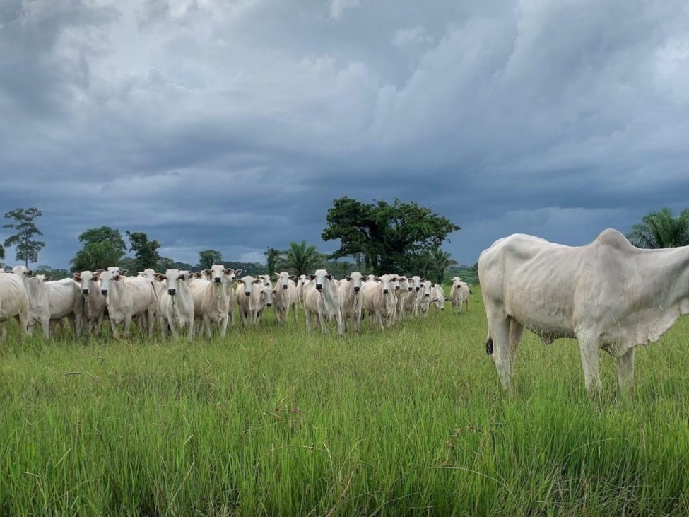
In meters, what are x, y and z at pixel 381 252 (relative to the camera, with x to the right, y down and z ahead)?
(3.44, -0.51, 49.21)

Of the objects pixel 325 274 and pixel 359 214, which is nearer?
pixel 325 274

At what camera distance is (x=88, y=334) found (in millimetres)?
14401

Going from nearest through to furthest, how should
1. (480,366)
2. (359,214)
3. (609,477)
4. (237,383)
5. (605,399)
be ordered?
(609,477)
(605,399)
(237,383)
(480,366)
(359,214)

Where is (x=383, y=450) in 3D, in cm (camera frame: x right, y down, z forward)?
(23, 115, 319)

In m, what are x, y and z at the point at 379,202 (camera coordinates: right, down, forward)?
(3.33, -5.32, 50.64)

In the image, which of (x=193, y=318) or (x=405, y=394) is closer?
(x=405, y=394)

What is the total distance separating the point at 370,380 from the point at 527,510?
3.59m

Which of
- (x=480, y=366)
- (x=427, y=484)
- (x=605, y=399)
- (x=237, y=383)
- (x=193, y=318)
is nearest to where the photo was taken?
(x=427, y=484)

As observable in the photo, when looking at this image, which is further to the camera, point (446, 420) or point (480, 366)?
point (480, 366)

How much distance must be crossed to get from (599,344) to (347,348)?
18.1 feet

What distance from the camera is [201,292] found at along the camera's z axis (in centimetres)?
1469

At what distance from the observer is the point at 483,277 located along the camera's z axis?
6.94 m

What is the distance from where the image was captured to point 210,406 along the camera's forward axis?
441 cm

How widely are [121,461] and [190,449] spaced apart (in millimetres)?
419

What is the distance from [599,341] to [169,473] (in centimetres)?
444

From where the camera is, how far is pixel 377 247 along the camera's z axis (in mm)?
49033

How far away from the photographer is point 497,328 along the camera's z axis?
6.79m

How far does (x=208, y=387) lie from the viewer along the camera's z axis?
6392 millimetres

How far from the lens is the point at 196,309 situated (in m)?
14.4

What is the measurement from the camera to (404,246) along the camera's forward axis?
1971 inches

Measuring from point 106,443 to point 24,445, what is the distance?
491mm

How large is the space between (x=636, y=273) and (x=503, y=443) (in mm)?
3080
